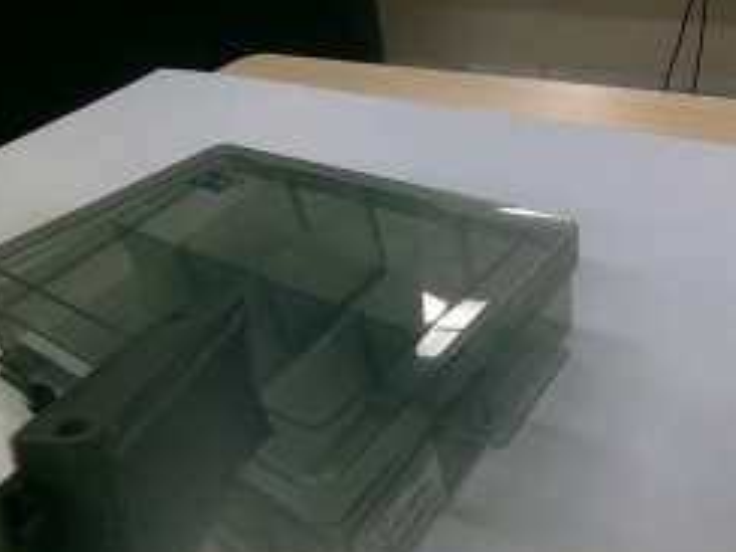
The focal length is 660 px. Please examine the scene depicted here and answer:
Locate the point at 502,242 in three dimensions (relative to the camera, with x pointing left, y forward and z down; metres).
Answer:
(-0.048, 0.232, -0.012)

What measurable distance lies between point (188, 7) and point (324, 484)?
1074mm

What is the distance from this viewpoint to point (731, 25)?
1.267 m

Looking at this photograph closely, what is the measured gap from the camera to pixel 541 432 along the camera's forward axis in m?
0.214

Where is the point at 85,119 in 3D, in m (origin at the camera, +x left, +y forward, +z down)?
(0.221, 0.563, -0.125)

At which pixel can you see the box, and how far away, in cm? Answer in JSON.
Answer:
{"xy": [393, 514], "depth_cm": 17.1}

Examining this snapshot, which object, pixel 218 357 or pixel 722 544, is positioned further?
pixel 722 544

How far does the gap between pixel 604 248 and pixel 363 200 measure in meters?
0.108

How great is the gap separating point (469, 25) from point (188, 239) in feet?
4.995

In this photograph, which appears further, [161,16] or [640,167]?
[161,16]

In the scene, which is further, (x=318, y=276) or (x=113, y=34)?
(x=113, y=34)

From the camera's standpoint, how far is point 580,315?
25.2cm

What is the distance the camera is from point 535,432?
214 millimetres

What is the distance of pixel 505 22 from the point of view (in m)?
1.569

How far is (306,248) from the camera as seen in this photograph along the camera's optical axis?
264mm

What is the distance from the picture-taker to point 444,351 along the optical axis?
0.191 metres

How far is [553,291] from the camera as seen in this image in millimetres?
218

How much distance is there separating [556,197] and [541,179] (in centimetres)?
2.0
